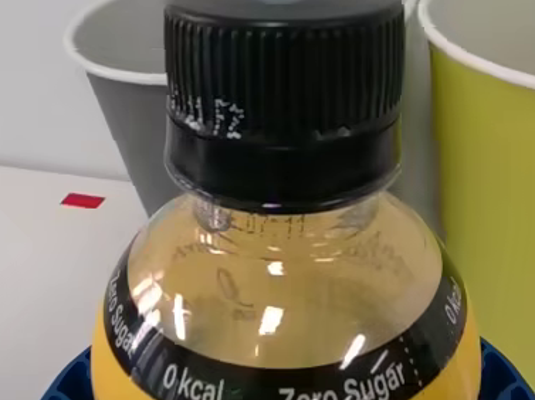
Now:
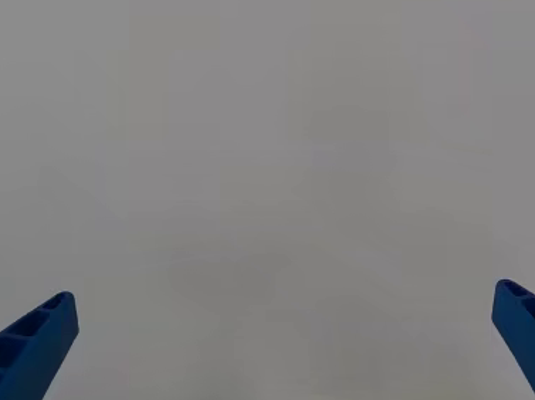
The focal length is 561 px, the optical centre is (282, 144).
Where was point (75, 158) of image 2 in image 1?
out of view
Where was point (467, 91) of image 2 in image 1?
out of view
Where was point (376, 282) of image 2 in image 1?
out of view
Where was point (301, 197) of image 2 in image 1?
out of view
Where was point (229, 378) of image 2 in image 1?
out of view
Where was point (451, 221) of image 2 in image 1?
out of view
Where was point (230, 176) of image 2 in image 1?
out of view
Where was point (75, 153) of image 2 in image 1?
out of view
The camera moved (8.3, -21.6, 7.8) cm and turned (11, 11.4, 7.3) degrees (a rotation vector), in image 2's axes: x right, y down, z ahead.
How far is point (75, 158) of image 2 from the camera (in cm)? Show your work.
Match in image 1: out of view, so can't triangulate
Depth by eye ≈ 27.0 cm
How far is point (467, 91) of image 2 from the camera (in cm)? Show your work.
Match in image 1: out of view, so can't triangulate
Depth by eye ≈ 25.4 cm
